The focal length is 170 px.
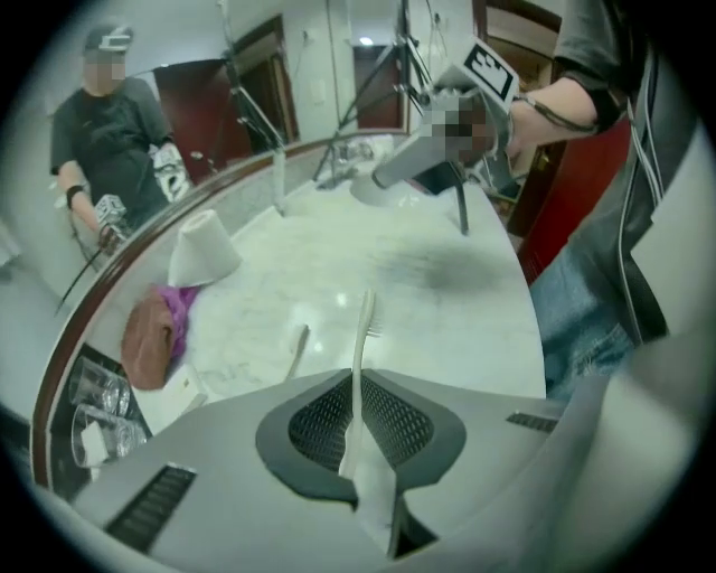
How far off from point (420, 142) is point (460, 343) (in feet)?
0.705

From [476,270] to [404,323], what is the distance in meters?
0.167

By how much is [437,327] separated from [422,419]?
0.159 m

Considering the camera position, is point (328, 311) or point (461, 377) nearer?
point (461, 377)

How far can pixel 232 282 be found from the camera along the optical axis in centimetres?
25.3

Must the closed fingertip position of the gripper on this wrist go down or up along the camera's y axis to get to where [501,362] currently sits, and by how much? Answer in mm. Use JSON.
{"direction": "down", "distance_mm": 40}

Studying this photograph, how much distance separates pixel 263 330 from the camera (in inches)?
7.78

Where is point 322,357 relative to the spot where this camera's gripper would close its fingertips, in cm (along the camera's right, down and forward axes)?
(-4.2, 2.8, 6.5)

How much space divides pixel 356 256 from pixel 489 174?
213 millimetres

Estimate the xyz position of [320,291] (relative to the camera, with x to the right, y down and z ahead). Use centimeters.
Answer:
(-4.6, 1.1, 23.3)

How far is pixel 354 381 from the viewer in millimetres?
106

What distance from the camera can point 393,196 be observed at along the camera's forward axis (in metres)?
0.435

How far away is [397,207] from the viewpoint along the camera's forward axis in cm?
38.6

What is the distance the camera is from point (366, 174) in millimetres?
585

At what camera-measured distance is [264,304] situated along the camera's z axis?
0.223 metres

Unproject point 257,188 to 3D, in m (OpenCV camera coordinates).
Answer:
(-0.241, -0.241, 0.360)

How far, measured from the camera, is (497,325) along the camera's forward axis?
182mm

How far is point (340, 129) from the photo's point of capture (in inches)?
15.96

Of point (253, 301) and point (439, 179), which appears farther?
point (253, 301)

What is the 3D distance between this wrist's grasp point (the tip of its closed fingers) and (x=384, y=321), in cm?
9.5

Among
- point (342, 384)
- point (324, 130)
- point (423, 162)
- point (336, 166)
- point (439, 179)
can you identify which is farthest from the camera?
point (324, 130)

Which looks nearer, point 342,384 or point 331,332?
point 342,384

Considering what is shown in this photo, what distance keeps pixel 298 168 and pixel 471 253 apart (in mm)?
540

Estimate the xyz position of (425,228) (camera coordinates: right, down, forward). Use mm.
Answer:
(149, -113, 323)

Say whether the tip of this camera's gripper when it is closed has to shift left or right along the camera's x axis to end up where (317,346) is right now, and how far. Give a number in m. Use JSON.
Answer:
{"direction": "left", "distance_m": 0.049}

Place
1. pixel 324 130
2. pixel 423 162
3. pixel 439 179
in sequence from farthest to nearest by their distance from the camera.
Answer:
pixel 324 130, pixel 439 179, pixel 423 162

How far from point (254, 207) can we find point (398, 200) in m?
0.376
